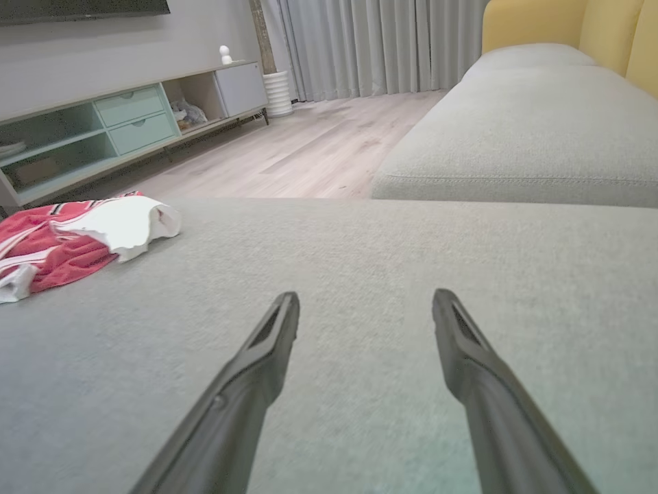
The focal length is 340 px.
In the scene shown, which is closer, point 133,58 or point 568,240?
point 568,240

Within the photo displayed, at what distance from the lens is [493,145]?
0.546 meters

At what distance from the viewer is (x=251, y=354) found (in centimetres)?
8.4

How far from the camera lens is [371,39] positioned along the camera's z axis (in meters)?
3.460

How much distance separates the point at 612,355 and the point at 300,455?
16.1 cm

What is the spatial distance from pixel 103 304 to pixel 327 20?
13.173 feet

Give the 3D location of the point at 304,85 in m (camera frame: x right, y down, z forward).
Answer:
(-0.266, -1.814, 3.982)

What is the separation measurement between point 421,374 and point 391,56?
3.873 metres

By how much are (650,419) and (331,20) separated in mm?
4145

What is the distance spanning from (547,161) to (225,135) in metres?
2.887

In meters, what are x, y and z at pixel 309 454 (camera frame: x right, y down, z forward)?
(-0.009, 0.094, 0.147)

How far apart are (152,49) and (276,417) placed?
3.046m

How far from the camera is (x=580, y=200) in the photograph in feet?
1.466

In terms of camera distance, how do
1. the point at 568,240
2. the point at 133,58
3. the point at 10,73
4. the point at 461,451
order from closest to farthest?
the point at 461,451
the point at 568,240
the point at 10,73
the point at 133,58

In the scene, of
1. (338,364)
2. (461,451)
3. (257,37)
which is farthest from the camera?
(257,37)

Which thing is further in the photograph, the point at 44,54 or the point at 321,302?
the point at 44,54

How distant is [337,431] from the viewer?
153 mm

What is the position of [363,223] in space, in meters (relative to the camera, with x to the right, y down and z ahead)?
(0.034, -0.023, 0.336)

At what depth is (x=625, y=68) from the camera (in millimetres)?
1142

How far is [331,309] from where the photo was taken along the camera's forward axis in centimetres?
22.5

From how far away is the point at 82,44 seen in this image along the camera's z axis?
2161mm

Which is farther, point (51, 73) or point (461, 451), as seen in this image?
point (51, 73)

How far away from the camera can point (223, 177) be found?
6.483 feet
